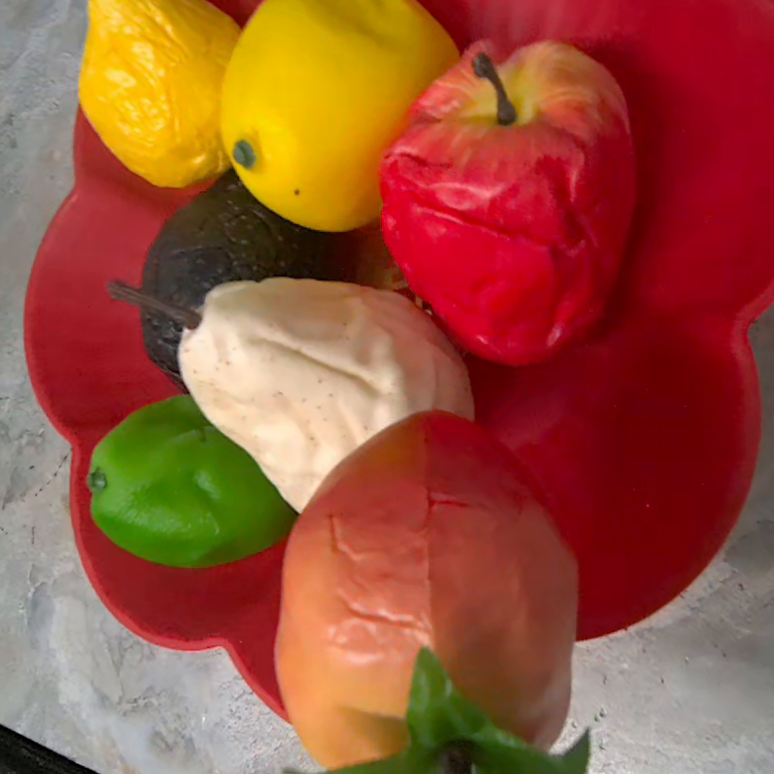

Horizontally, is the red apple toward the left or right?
right
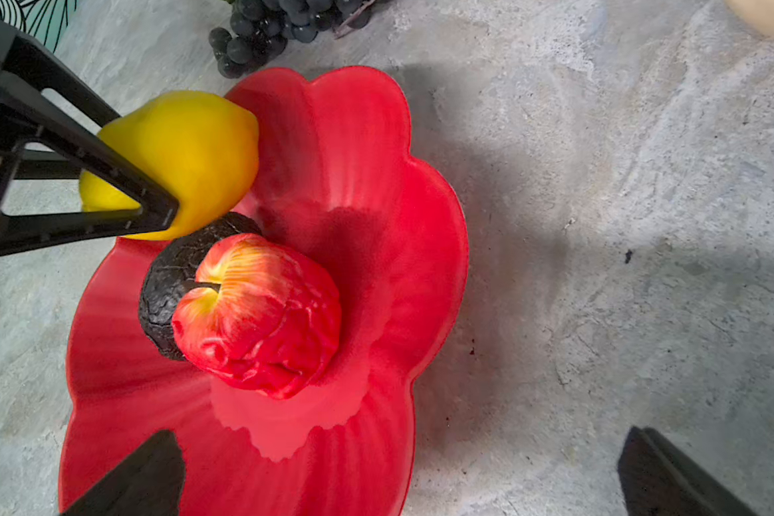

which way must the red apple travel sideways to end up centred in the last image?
right
